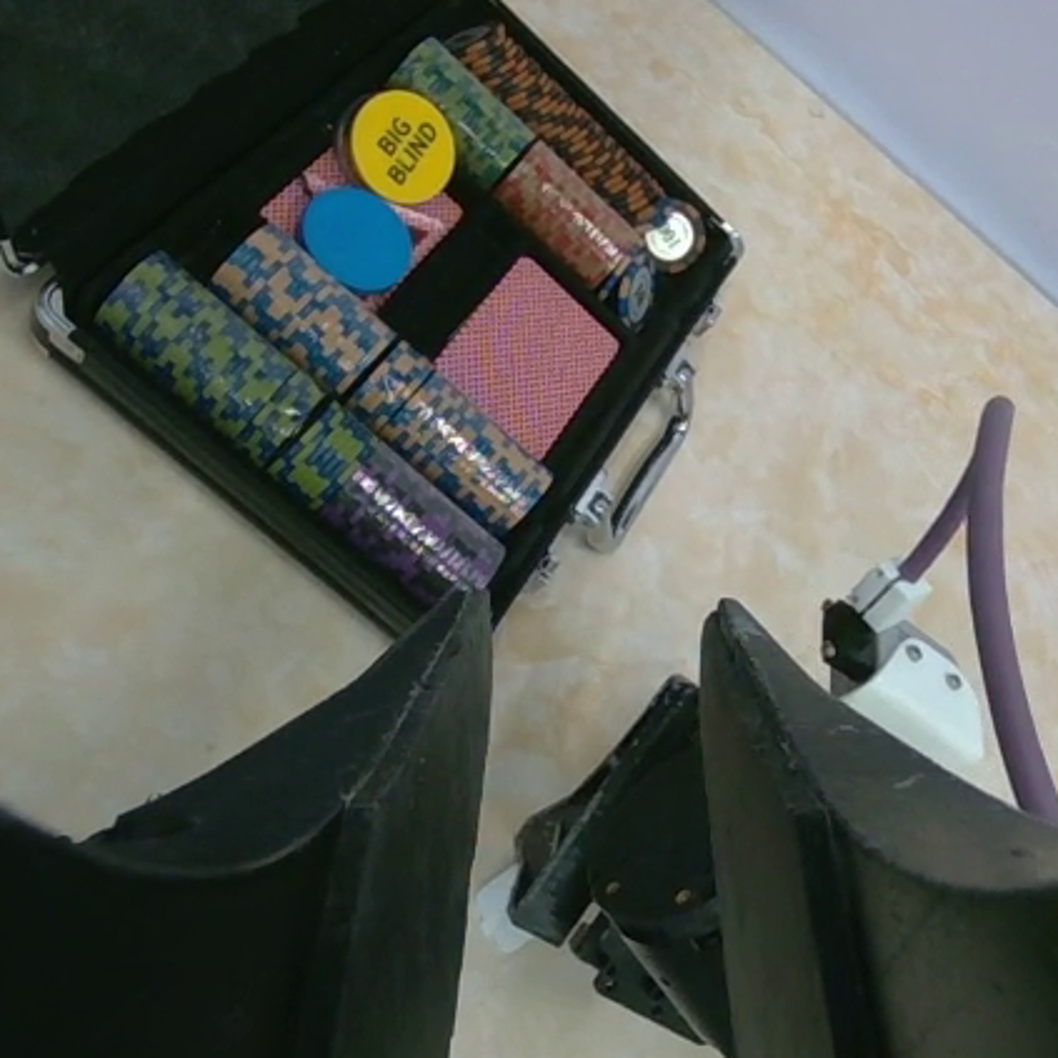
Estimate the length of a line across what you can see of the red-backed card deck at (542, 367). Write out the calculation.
Physical size: about 6.5 cm
Endpoints: (477, 308), (581, 403)
Apparent size = sqrt((581 - 477)^2 + (403 - 308)^2) = 141 px
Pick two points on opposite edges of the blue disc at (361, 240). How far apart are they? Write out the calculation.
Physical size: about 5.1 cm
Endpoints: (314, 195), (401, 278)
Apparent size = sqrt((401 - 314)^2 + (278 - 195)^2) = 120 px
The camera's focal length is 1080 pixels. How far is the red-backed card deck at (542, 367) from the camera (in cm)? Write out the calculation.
Distance = focal length * physical size / apparent size = 1080 * 6.5 / 141 = 49.8 cm
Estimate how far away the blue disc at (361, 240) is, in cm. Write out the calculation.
Distance = focal length * physical size / apparent size = 1080 * 5.1 / 120 = 45.9 cm
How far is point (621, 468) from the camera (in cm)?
53.2
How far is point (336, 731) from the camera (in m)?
0.094
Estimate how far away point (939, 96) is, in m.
0.745
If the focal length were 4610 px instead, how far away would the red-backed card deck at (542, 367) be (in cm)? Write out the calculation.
Distance = focal length * physical size / apparent size = 4610 * 6.5 / 141 = 212.5 cm
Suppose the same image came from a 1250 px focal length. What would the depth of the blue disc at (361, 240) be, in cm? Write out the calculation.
Distance = focal length * physical size / apparent size = 1250 * 5.1 / 120 = 53.1 cm
